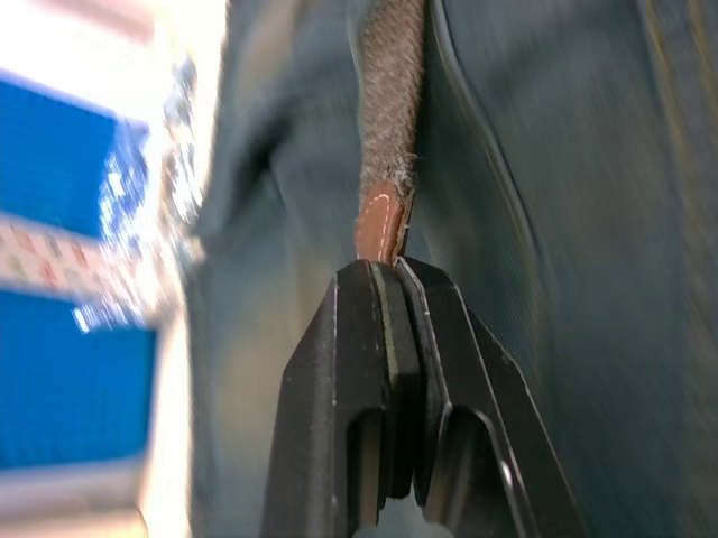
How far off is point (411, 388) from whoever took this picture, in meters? 0.061
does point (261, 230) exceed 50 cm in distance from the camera no
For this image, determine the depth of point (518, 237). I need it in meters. 0.133
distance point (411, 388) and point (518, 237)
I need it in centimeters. 8.7
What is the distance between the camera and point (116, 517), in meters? 0.445
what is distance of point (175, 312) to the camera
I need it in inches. 16.7
